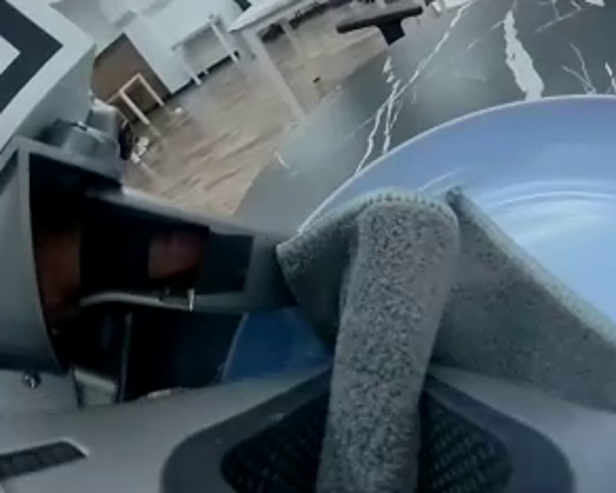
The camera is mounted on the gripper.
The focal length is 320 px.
What distance is the spot at (x=576, y=382) from the camera at?
77 millimetres
What distance is the spot at (x=106, y=203) from the camera at?
89 millimetres
What distance is the spot at (x=199, y=255) from the camera at?
100 millimetres
What distance is the grey cloth seen at (x=380, y=346) from the camera at?
82 millimetres
What distance is the spot at (x=595, y=85) from the camera at?
139 millimetres
What distance is the spot at (x=102, y=62) from the camera at?
4686 millimetres
